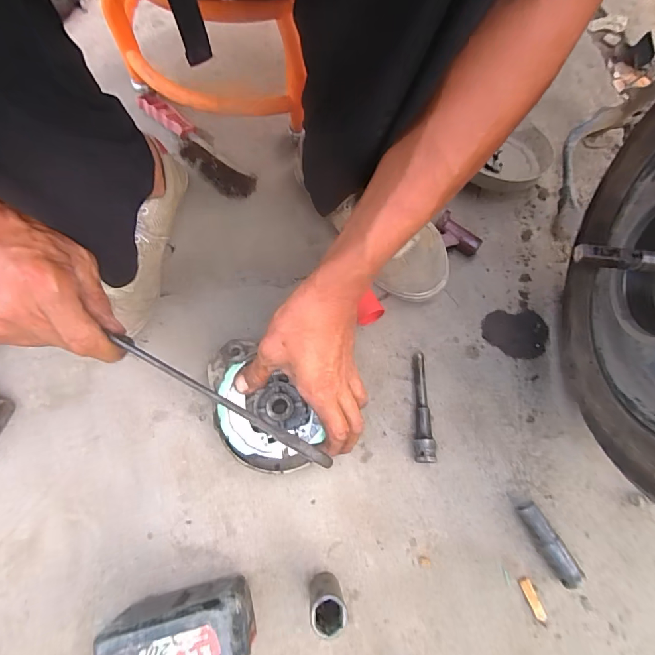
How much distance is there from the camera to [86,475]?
0.397 m

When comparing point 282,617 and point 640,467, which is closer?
point 640,467

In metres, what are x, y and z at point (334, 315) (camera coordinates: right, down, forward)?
(0.006, -0.010, 0.316)

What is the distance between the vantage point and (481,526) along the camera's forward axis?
15.60 inches

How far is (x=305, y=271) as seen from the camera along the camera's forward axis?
506 millimetres

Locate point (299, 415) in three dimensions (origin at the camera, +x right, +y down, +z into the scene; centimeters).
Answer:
(-2.9, 9.2, 39.8)

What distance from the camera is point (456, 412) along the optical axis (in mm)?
440

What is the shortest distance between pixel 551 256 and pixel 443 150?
362 millimetres

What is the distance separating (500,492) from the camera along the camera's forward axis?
0.408 meters

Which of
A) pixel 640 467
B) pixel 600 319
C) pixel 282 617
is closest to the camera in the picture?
pixel 640 467

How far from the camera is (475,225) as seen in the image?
1.782 ft

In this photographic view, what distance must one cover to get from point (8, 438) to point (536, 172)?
0.735 m

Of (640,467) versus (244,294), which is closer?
(640,467)

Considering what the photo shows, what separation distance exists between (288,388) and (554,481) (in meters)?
0.307

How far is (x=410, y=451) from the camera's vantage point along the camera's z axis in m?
0.420

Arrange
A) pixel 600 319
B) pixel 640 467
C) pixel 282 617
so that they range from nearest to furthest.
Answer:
pixel 640 467 < pixel 282 617 < pixel 600 319

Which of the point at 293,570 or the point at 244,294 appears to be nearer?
the point at 293,570

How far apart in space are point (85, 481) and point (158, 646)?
18.2cm

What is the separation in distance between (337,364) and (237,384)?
100 mm

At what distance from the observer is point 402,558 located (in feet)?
1.253

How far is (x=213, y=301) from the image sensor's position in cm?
48.2

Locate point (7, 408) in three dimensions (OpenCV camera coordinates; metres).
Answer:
(-0.347, 0.087, 0.414)

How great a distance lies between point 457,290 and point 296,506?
32.4cm
